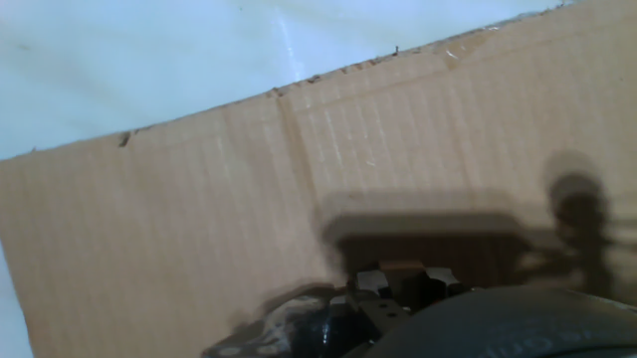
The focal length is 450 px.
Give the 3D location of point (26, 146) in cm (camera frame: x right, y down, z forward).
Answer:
(-15.1, -1.8, 22.8)

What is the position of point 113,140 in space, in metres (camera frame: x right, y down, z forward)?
(-0.104, -0.020, 0.222)

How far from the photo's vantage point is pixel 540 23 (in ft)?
0.729

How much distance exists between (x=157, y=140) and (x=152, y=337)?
0.318 ft

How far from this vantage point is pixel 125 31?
228 millimetres

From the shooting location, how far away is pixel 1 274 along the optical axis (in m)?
0.229

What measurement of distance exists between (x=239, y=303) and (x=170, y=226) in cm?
5.1

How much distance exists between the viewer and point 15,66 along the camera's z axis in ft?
0.750

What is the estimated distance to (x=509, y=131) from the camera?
0.730 ft

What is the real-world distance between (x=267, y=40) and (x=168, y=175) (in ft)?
0.274

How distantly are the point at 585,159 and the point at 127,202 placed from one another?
0.740ft

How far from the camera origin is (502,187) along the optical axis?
0.731ft

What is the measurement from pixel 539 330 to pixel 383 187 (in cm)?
14.4

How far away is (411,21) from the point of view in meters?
0.225

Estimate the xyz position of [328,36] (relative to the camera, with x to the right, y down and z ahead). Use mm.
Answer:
(2, -73, 226)

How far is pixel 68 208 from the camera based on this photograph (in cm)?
22.1

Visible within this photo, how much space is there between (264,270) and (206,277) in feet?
0.094

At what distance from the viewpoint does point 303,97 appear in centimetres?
22.4
